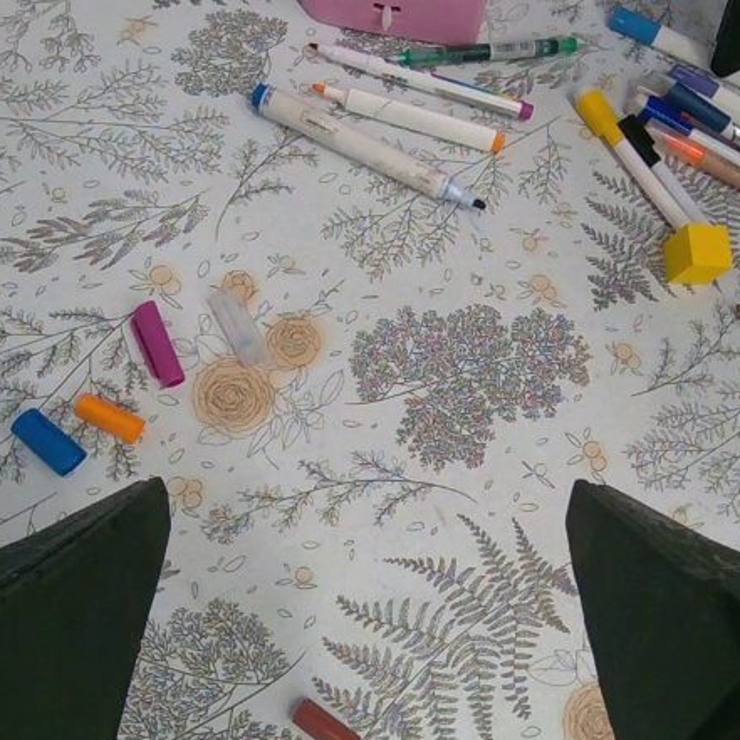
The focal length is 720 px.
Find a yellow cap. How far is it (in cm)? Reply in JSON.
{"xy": [697, 252], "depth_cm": 39.5}
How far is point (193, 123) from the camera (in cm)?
38.8
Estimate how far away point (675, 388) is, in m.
0.40
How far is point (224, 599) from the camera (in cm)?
32.7
